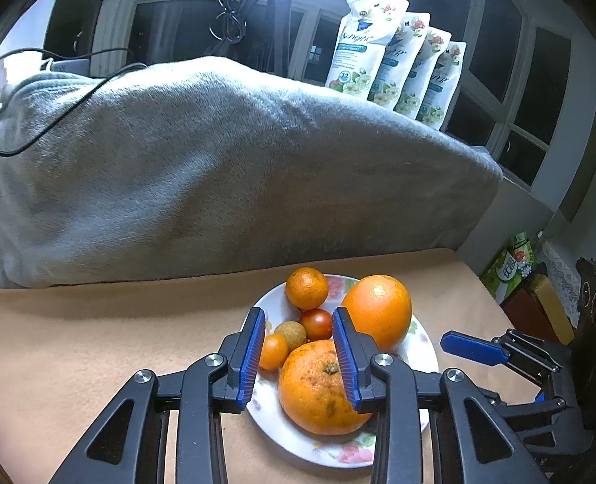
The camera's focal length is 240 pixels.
<question>Depth to the spot at pixel x=375, y=157, please. (in centimeters) Tell me briefly.</question>
<answer>In this image, the depth of the spot at pixel x=375, y=157 is roughly 20.2 cm.</answer>
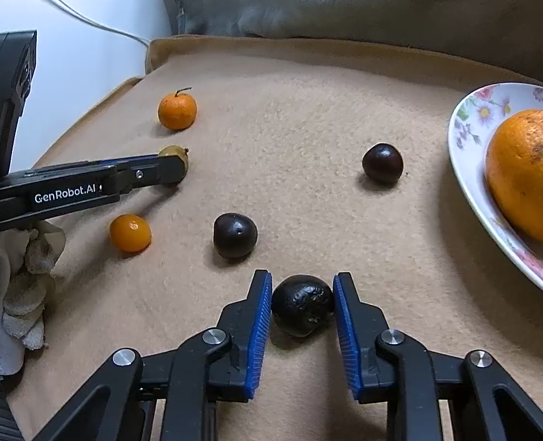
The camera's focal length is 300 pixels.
<question>Depth to the spot at pixel x=71, y=242, please. (in centimeters) Tell me briefly.</question>
<answer>In this image, the depth of the spot at pixel x=71, y=242 is roughly 20.2 cm.</answer>
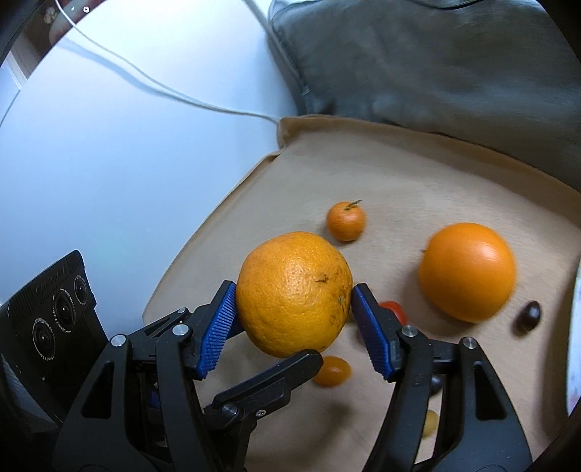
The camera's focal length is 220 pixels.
<question>Depth to the spot at pixel x=373, y=47, please. (in centimeters) Tell me briefly.</question>
<answer>In this image, the depth of the spot at pixel x=373, y=47 is roughly 16.7 cm.</answer>
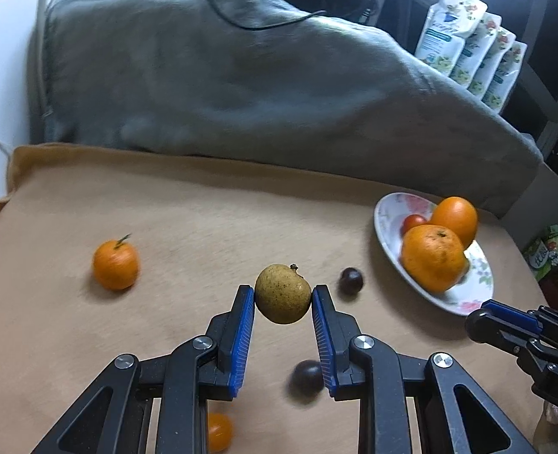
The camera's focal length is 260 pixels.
<question>Depth to the spot at pixel x=198, y=184, please. (in centimeters) Tell me briefly.</question>
<answer>In this image, the depth of the spot at pixel x=198, y=184 is roughly 26.2 cm.</answer>
